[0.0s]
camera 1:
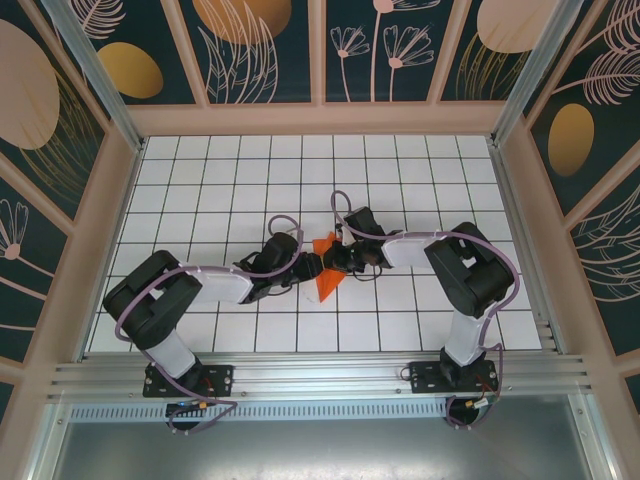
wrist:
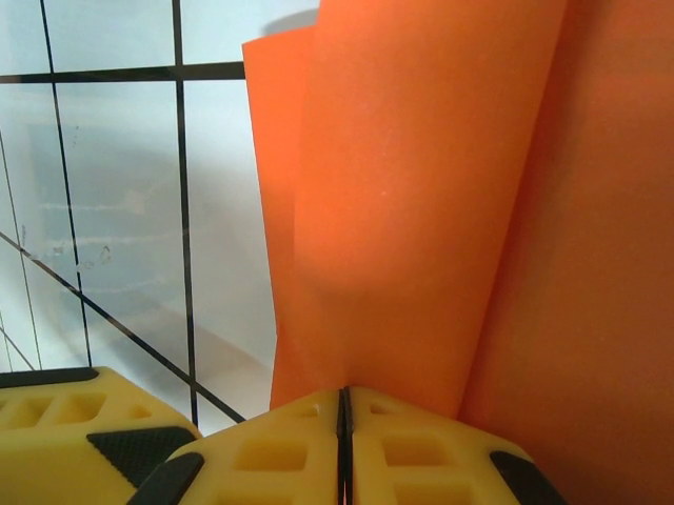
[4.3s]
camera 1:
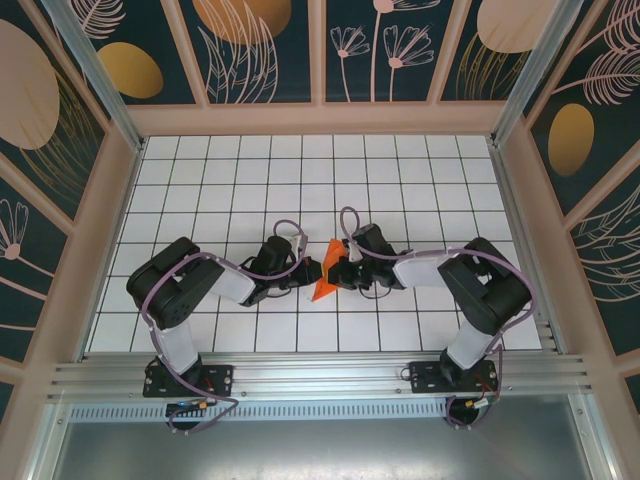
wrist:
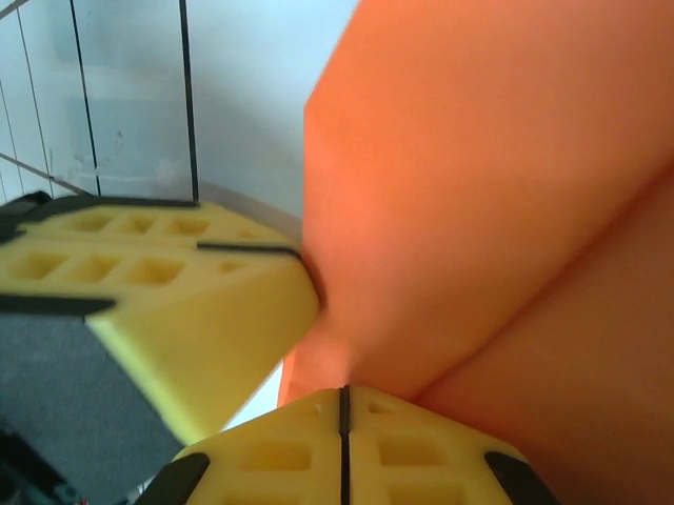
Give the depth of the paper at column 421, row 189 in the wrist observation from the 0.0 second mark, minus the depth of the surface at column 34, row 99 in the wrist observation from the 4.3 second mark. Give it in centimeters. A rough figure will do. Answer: -19cm
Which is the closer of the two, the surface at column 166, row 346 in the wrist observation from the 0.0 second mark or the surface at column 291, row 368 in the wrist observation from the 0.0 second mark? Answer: the surface at column 291, row 368 in the wrist observation from the 0.0 second mark
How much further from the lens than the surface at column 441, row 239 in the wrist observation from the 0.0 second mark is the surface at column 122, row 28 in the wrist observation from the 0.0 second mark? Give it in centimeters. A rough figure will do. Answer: 6cm
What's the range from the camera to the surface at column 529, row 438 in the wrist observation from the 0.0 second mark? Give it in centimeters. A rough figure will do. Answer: 7cm
